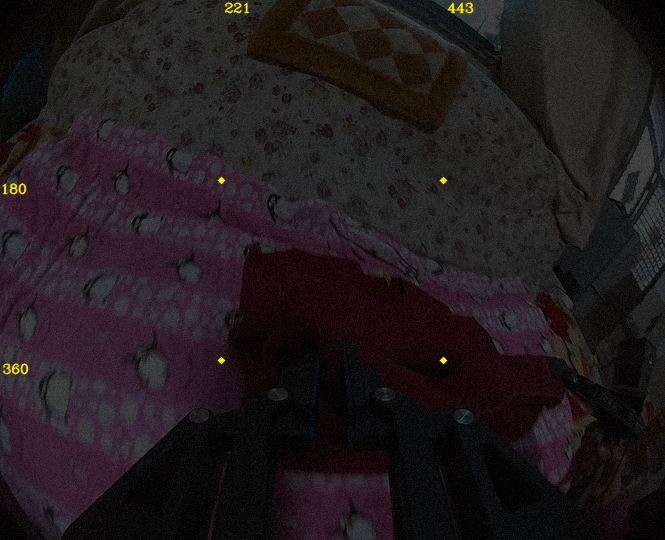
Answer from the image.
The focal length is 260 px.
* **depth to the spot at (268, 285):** 31 centimeters
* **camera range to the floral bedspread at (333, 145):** 40 centimeters
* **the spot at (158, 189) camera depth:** 32 centimeters
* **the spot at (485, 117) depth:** 41 centimeters
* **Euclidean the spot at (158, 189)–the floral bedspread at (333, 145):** 31 centimeters
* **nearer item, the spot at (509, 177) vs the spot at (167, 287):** the spot at (167, 287)
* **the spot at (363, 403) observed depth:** 8 centimeters
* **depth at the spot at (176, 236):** 32 centimeters
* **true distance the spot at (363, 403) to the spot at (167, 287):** 27 centimeters
